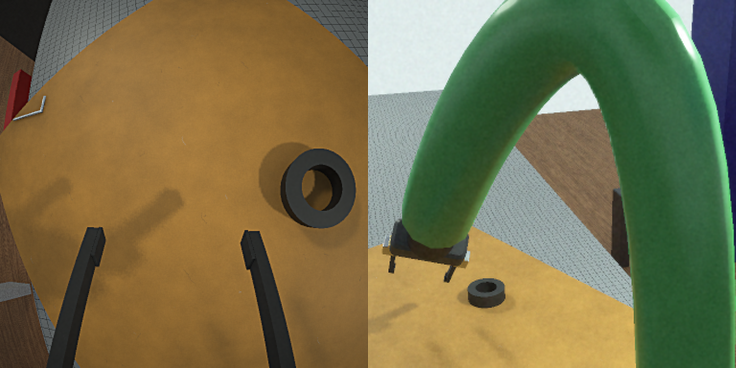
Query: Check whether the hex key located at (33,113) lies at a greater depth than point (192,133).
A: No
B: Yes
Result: B: Yes
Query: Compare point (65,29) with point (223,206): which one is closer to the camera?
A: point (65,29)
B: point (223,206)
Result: B: point (223,206)
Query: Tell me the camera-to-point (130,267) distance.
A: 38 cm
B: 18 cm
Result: B: 18 cm
